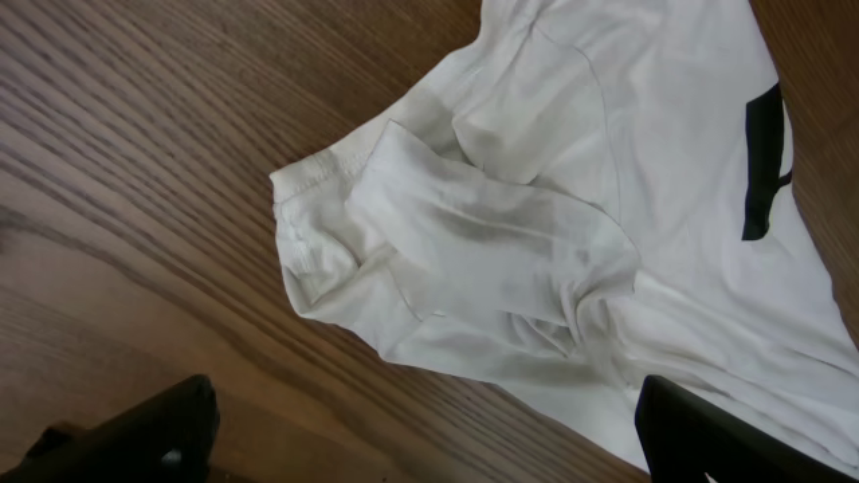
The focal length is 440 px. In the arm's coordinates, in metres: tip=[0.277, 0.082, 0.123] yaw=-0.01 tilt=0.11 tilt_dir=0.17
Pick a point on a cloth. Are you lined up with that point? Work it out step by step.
Cloth: at (541, 230)
Spot straight below the gripper: (400, 195)
Offset right in the image: about 0.076 m
Offset up in the image: about -0.022 m
Image right, in the arm's axes = (cos(yaw), sin(yaw)) = (cos(-0.01), sin(-0.01)) = (1.000, -0.010)
Image up, in the arm's axes = (-sin(yaw), cos(yaw)) = (0.010, 1.000)
Move = offset right * image right + offset up * image up = 0.076 * (1.000, -0.010) + (-0.022) * (0.010, 1.000) = (0.076, -0.023) m
Target = tip + move = (0.277, 0.082) + (0.076, -0.023) = (0.353, 0.059) m
Distance to move = sqrt(0.076^2 + (-0.023)^2) = 0.079 m
Lined up (within 0.02 m)? 0.079 >= 0.02, so no
